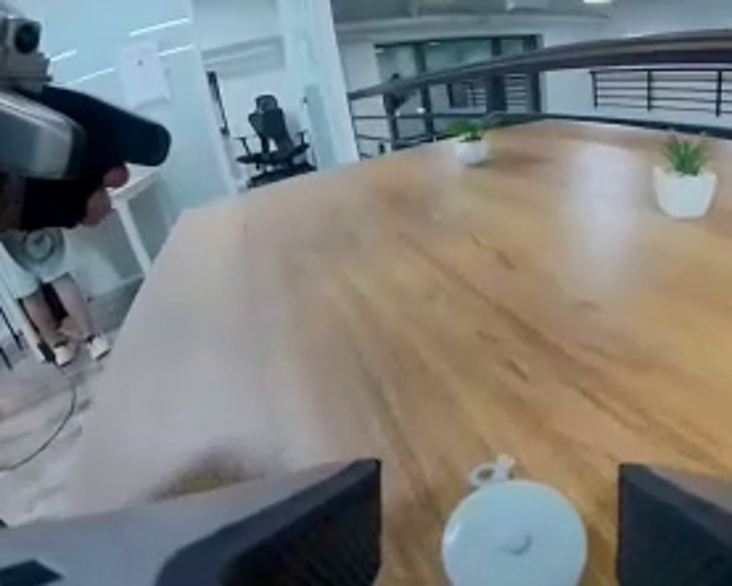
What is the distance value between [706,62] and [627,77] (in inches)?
264.51

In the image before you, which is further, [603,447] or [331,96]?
[331,96]

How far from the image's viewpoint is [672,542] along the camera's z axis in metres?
0.056

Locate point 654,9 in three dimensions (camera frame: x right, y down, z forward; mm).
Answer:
(4066, -4461, 4158)

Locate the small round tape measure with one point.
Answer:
(511, 550)

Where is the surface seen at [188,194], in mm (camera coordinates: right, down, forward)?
(-1418, -749, 3197)

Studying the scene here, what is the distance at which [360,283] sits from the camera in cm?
36.1

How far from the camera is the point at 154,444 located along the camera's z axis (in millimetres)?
244

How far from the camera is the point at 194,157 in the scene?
3078mm

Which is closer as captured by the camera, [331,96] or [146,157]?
[146,157]

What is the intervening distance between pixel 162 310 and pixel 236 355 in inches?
6.59

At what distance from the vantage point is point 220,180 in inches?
128.33

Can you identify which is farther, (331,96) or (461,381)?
(331,96)

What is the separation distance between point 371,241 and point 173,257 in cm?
32.1

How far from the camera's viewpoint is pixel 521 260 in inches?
12.60

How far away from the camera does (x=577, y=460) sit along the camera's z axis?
5.86 inches

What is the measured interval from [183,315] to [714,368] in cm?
43.4

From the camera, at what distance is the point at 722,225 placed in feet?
0.900
